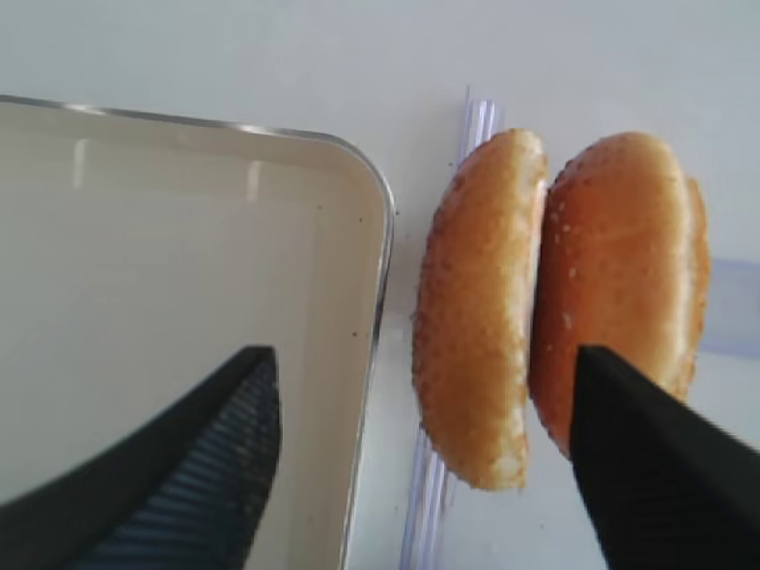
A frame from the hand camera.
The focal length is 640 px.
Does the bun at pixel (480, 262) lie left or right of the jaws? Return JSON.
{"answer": "right"}
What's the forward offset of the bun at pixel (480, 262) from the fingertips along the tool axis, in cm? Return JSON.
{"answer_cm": 1.9}
